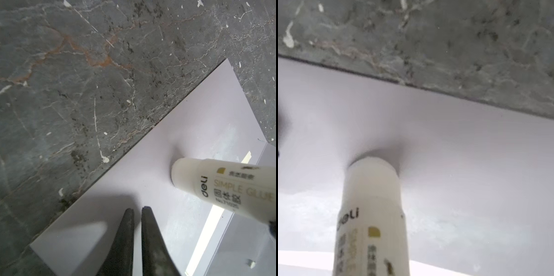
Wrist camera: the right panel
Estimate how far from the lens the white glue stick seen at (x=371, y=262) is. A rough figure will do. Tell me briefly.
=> The camera is separated from the white glue stick seen at (x=371, y=262) by 9 cm.
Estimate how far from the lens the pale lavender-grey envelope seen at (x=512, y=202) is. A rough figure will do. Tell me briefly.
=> The camera is separated from the pale lavender-grey envelope seen at (x=512, y=202) by 16 cm.
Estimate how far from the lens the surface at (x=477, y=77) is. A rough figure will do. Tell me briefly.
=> The camera is separated from the surface at (x=477, y=77) by 13 cm.
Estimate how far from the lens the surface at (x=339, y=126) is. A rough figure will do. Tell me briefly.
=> The camera is separated from the surface at (x=339, y=126) by 13 cm.
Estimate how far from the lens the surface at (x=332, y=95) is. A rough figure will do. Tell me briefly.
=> The camera is separated from the surface at (x=332, y=95) by 12 cm.
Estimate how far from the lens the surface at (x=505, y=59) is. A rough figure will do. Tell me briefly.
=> The camera is separated from the surface at (x=505, y=59) by 13 cm.
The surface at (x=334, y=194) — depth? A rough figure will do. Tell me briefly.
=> Relative to the camera, the surface at (x=334, y=194) sits at a depth of 14 cm.
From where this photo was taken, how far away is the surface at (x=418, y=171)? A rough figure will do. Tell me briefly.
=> The surface at (x=418, y=171) appears at a camera distance of 14 cm.
